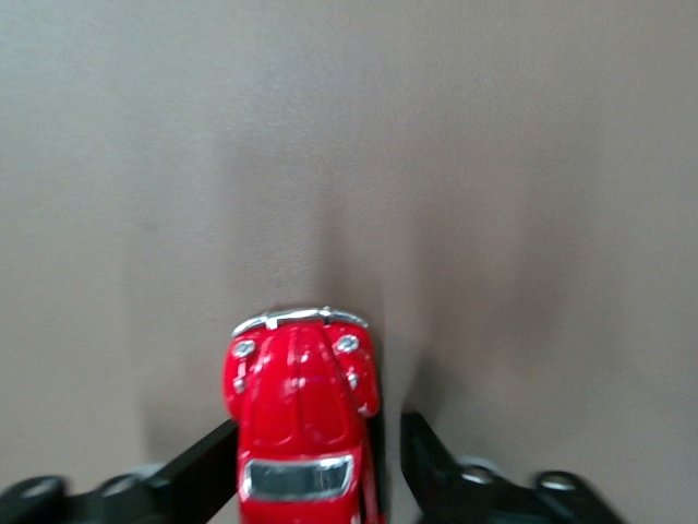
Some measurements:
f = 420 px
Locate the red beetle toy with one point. 303,409
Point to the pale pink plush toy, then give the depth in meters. This photo doesn't show any pale pink plush toy.
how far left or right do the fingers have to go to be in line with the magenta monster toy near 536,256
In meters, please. I can't spot any magenta monster toy.
